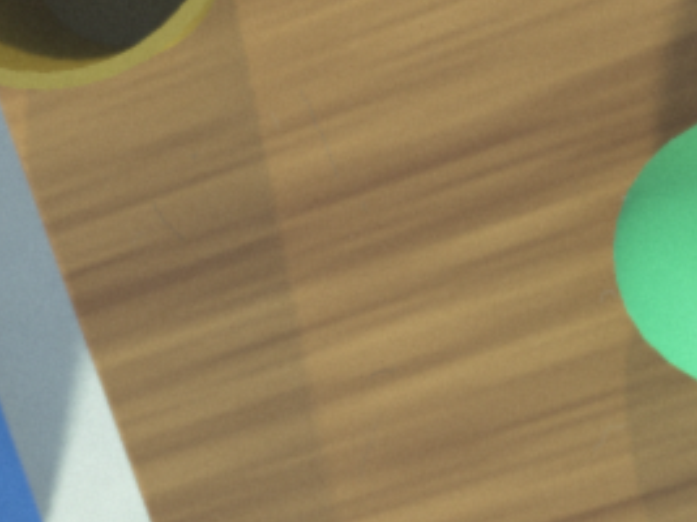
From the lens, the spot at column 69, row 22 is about 34.9 cm away.
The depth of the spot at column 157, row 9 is 34.9 cm.
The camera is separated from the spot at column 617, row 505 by 36.6 cm.
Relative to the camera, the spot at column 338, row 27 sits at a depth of 35.4 cm.
